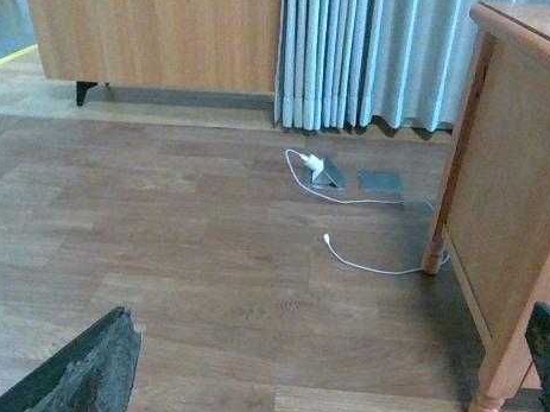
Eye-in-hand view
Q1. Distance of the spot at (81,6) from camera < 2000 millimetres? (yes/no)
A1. yes

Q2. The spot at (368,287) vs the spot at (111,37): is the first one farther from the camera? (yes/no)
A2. no

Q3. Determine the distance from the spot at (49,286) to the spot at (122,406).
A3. 935 millimetres

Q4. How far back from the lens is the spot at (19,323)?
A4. 842 millimetres

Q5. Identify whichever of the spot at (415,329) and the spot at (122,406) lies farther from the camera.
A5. the spot at (415,329)

